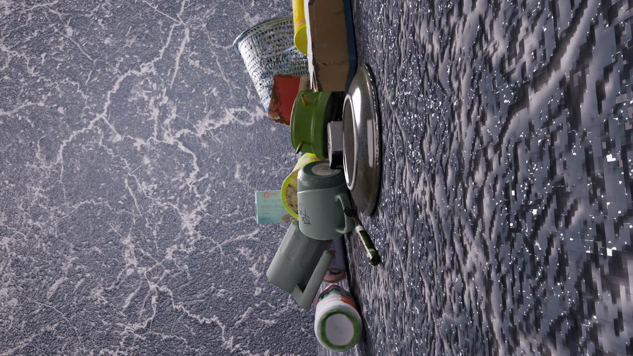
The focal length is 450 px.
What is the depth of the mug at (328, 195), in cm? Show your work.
Opposite edges: (325, 160), (325, 240)
True span ≈ 12.6 cm
Apparent span = 240 - 160 = 80 px
Distance from the camera = focal length × true span / apparent span = 450 × 12.6 / 80 = 70.9 cm
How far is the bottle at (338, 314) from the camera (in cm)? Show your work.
Opposite edges: (337, 285), (337, 351)
True span ≈ 10.6 cm
Apparent span = 351 - 285 = 66 px
Distance from the camera = focal length × true span / apparent span = 450 × 10.6 / 66 = 72.3 cm
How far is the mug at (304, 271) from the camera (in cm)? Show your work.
Opposite edges: (331, 241), (298, 305)
True span ≈ 12.2 cm
Apparent span = √((331 - 298)² + (305 - 241)²) = 72 px
Distance from the camera = focal length × true span / apparent span = 450 × 12.2 / 72 = 76.2 cm
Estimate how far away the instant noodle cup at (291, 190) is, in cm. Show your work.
Opposite edges: (312, 153), (287, 212)
True span ≈ 12.1 cm
Apparent span = √((312 - 287)² + (212 - 153)²) = 64 px
Distance from the camera = focal length × true span / apparent span = 450 × 12.1 / 64 = 85.1 cm
